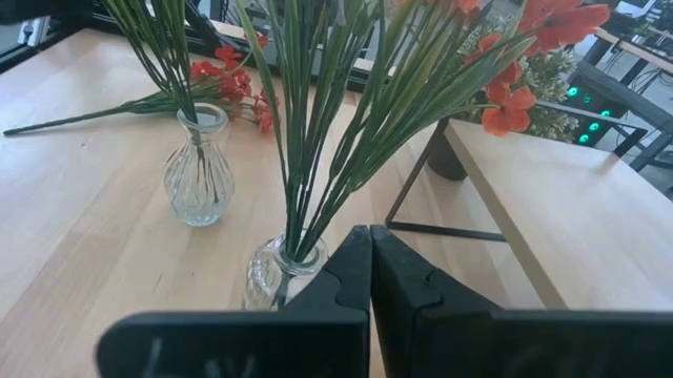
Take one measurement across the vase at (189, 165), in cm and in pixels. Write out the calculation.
Physical span: about 5.2 cm
Edges: (168, 167), (226, 162)
Span in the image = sqrt((226 - 168)^2 + (167 - 162)^2) = 58 px
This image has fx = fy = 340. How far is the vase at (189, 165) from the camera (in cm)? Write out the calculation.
Depth = focal length * physical span / span in the image = 340 * 5.2 / 58 = 30.5 cm
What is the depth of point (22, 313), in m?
0.234
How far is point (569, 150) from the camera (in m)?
0.323
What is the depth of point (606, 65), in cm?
323.4
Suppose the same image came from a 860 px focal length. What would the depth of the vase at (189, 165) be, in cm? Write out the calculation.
Depth = focal length * physical span / span in the image = 860 * 5.2 / 58 = 77.1 cm
